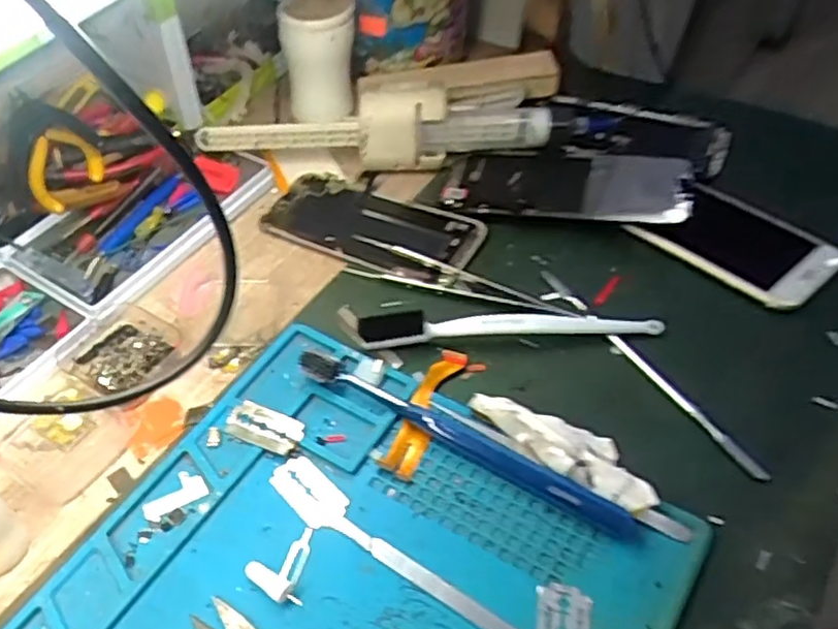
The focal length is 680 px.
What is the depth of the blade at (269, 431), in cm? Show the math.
Edge pixels: (229, 412), (301, 442)
True size parallel to the image plane ≈ 4.2 cm
Apparent size = √((301 - 229)² + (442 - 412)²) = 78 px
Depth = focal length × true size / apparent size = 680 × 4.2 / 78 = 36.6 cm
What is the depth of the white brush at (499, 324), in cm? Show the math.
Edge pixels: (354, 338), (662, 322)
True size parallel to the image plane ≈ 17.8 cm
Apparent size = √((662 - 354)² + (338 - 322)²) = 308 px
Depth = focal length × true size / apparent size = 680 × 17.8 / 308 = 39.3 cm
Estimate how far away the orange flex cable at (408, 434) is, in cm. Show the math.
Edge pixels: (456, 351), (392, 474)
True size parallel to the image plane ≈ 7.5 cm
Apparent size = √((456 - 392)² + (474 - 351)²) = 139 px
Depth = focal length × true size / apparent size = 680 × 7.5 / 139 = 36.7 cm
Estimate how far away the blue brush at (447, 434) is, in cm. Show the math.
Edge pixels: (301, 353), (639, 530)
True size parallel to the image plane ≈ 19.5 cm
Apparent size = √((639 - 301)² + (530 - 353)²) = 382 px
Depth = focal length × true size / apparent size = 680 × 19.5 / 382 = 34.7 cm
